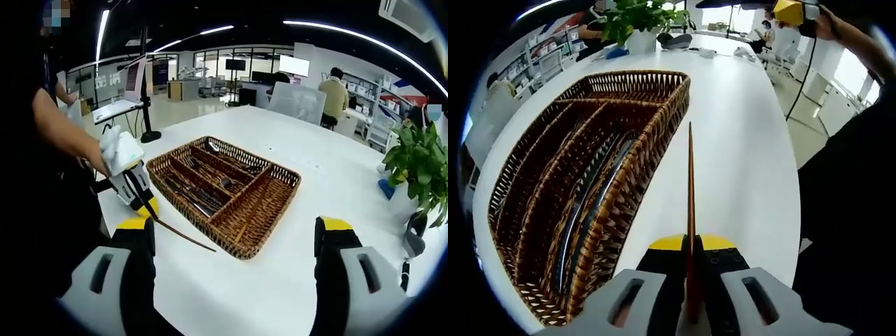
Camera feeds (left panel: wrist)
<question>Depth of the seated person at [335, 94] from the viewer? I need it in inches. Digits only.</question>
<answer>65.6</answer>
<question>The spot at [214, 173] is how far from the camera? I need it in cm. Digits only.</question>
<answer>42.0</answer>
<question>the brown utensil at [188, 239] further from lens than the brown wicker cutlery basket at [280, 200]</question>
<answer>No.</answer>
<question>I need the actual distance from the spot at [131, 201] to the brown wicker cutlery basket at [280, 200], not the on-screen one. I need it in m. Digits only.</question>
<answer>0.344</answer>
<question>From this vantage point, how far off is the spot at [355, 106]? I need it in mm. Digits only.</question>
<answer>3165</answer>
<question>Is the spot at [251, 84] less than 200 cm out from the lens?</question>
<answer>No.</answer>
